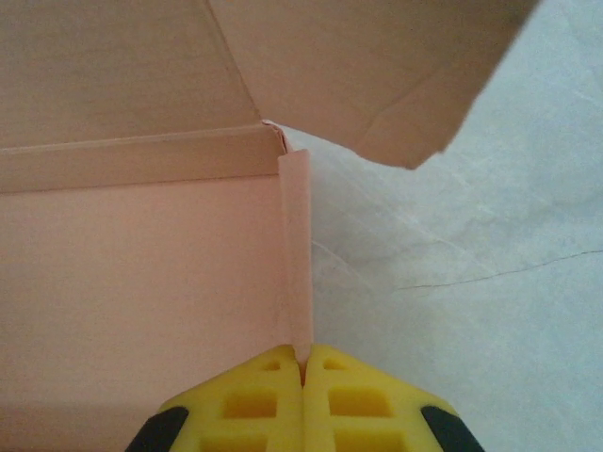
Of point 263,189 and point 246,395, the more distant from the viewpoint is point 263,189.
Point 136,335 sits 5.0 inches from the camera.
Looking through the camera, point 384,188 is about 4.7 inches away.
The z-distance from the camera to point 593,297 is 4.4 inches.
